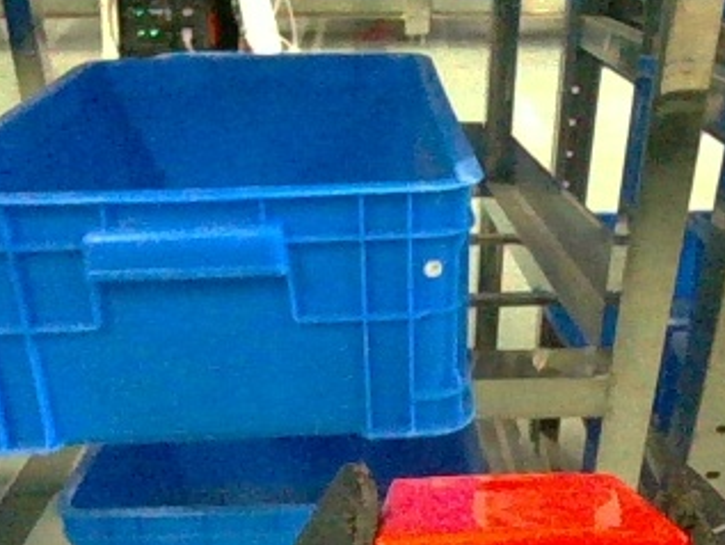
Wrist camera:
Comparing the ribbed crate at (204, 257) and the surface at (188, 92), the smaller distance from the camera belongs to the ribbed crate at (204, 257).
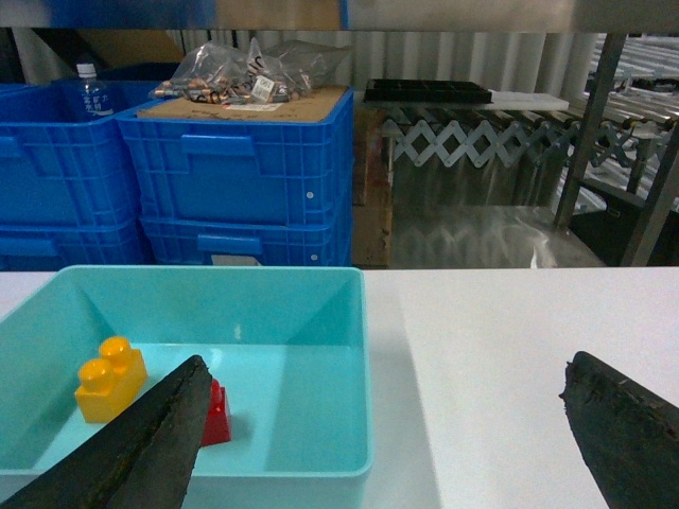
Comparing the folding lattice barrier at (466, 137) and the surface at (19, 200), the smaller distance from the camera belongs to the surface at (19, 200).
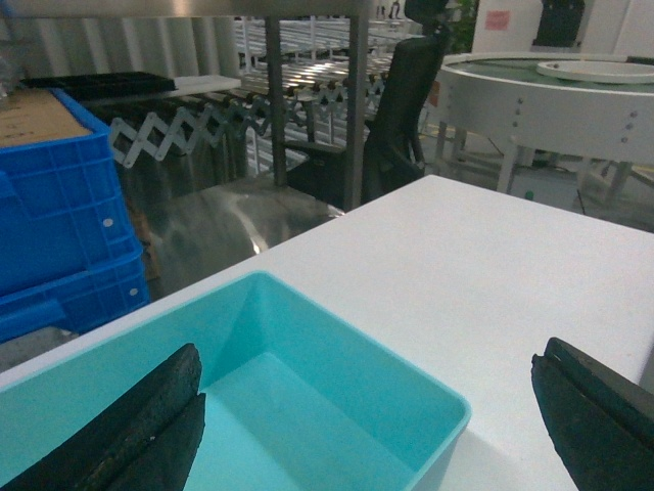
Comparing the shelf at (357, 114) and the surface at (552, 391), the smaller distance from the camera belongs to the surface at (552, 391).
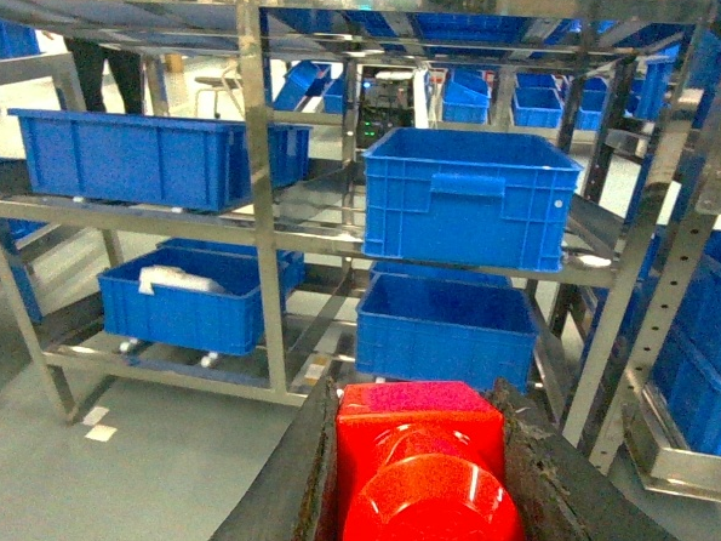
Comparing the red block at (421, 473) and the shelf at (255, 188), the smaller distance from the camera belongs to the red block.
